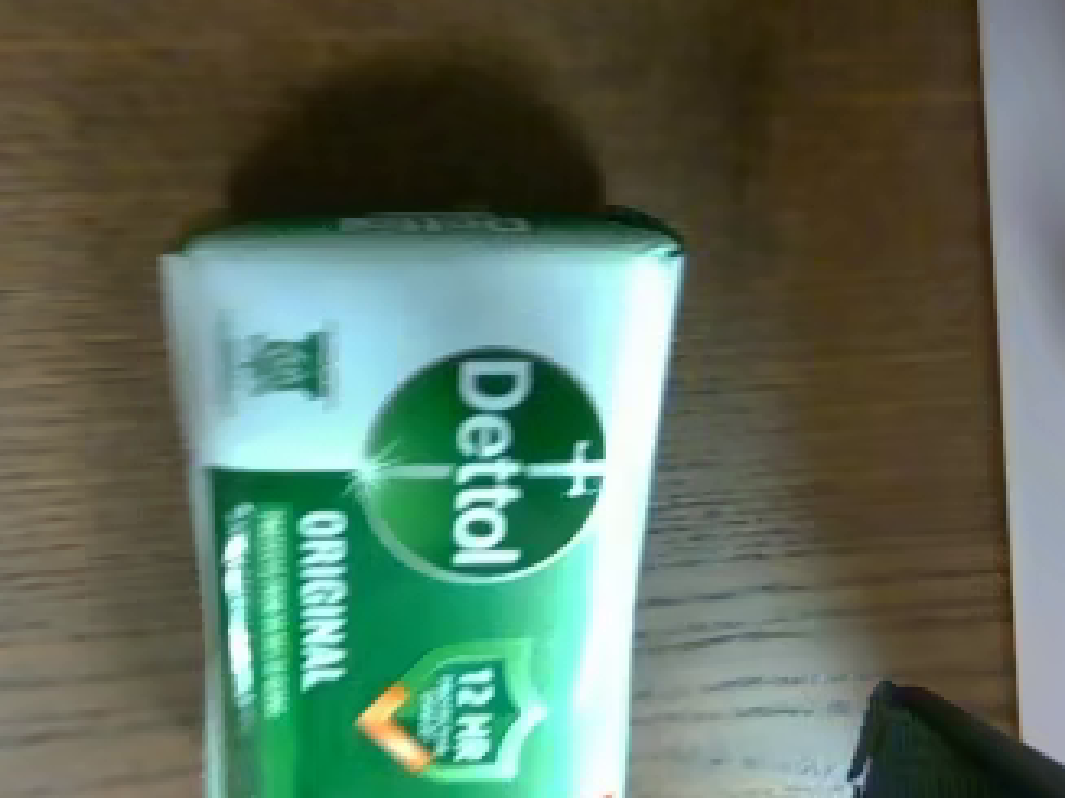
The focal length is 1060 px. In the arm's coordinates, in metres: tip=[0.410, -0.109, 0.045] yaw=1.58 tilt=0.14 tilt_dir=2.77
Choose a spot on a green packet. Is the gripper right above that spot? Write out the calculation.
Green packet: at (421, 353)
Where the gripper would land: (382, 597)
Error right in the picture ≈ 0.004 m
Error up in the picture ≈ 0.029 m
Picture right, in the arm's axes = (cos(yaw), sin(yaw)) = (cos(1.58), sin(1.58)) = (-0.009, 1.000)
Picture up, in the arm's axes = (-sin(yaw), cos(yaw)) = (-1.000, -0.009)
Move = error right × picture right + error up × picture up = 0.004 × (-0.009, 1.000) + 0.029 × (-1.000, -0.009) = (-0.029, 0.004) m
Target = tip + move = (0.410, -0.109) + (-0.029, 0.004) = (0.381, -0.105) m
Length of the move = √((-0.029)² + 0.004²) = 0.029 m
Lined up (within 0.02 m)? 0.029 ≥ 0.02, so no
